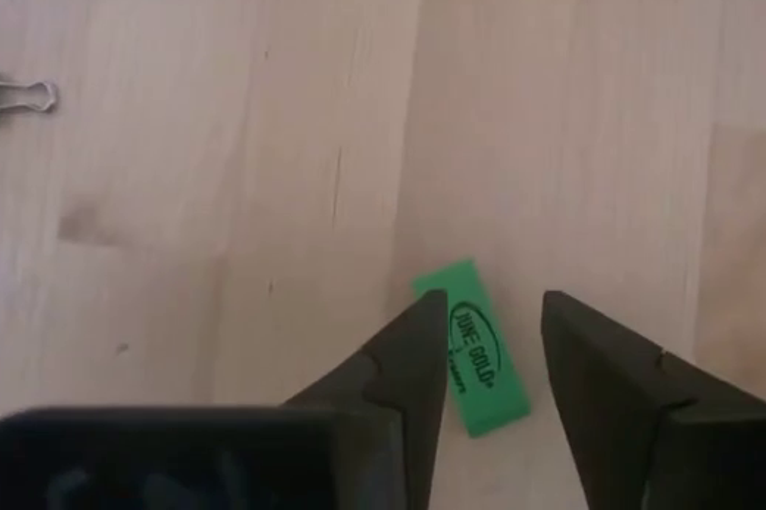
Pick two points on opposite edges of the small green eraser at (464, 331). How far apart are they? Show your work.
True span ≈ 4.6 cm
Opposite edges: (441, 270), (501, 425)
Span in the image = √((501 − 441)² + (425 − 270)²) = 166 px
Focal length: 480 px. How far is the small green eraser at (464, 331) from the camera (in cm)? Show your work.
Depth = focal length × true span / span in the image = 480 × 4.6 / 166 = 13.3 cm
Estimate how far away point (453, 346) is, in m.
0.134
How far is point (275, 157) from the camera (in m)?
0.139
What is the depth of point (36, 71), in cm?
13.6
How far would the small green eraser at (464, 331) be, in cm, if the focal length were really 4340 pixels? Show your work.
Depth = focal length × true span / span in the image = 4340 × 4.6 / 166 = 120.3 cm
